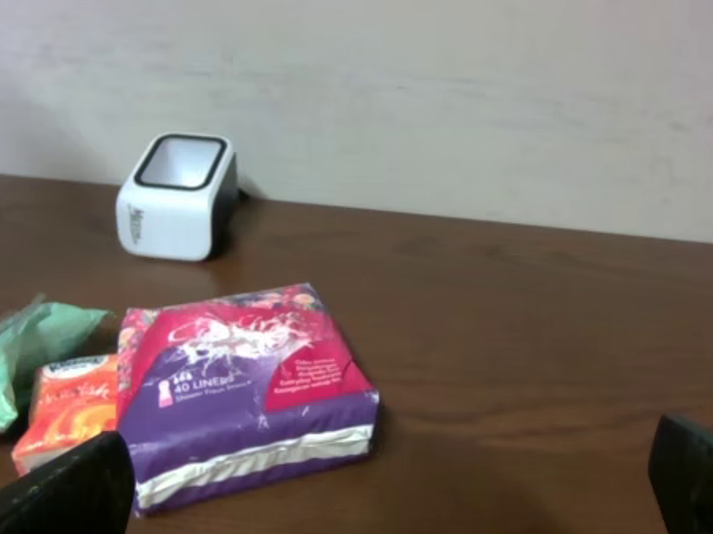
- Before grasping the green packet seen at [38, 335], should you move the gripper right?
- No.
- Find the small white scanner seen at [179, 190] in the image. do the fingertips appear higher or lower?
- Lower.
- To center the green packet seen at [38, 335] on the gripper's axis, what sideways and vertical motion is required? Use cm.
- 20.4cm to the left / 8.3cm down.
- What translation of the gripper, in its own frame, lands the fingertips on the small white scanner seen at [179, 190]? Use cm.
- 18.3cm to the left / 4.5cm down / 38.2cm forward.
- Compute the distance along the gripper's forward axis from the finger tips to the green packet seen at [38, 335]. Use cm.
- About 18.9cm.
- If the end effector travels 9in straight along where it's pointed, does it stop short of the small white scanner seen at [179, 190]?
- Yes.
